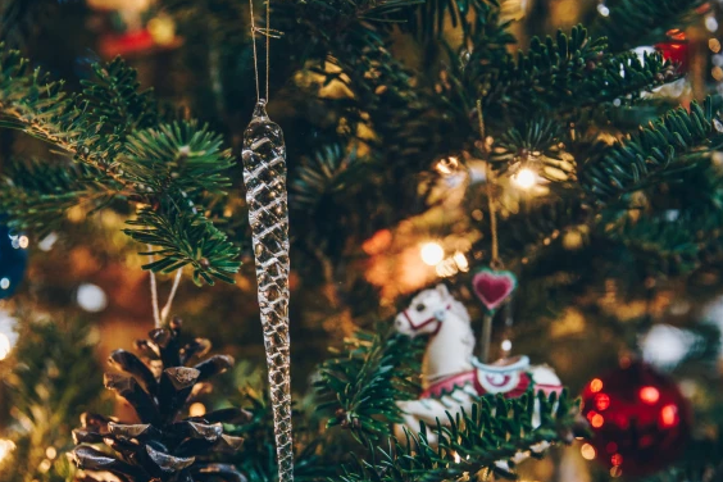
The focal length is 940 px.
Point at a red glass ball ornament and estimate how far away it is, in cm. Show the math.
Location: (636, 419)
Opposite edges: (614, 369), (658, 469)
Span in pixels = sqrt((658 - 614)^2 + (469 - 369)^2) = 109 px
Physical span ≈ 4.9 cm
Depth = focal length * physical span / span in pixels = 940 * 4.9 / 109 = 42.3 cm
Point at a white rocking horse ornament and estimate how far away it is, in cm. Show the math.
Location: (460, 363)
Opposite edges: (396, 318), (537, 417)
Span in pixels = sqrt((537 - 396)^2 + (417 - 318)^2) = 172 px
Physical span ≈ 6.5 cm
Depth = focal length * physical span / span in pixels = 940 * 6.5 / 172 = 35.5 cm
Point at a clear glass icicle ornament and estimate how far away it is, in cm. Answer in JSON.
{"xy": [273, 304], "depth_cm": 28.8}
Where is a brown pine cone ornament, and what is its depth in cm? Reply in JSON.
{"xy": [155, 457], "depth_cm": 29.8}
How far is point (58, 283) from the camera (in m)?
0.512
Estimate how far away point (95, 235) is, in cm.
48.5
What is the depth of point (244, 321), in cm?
42.7
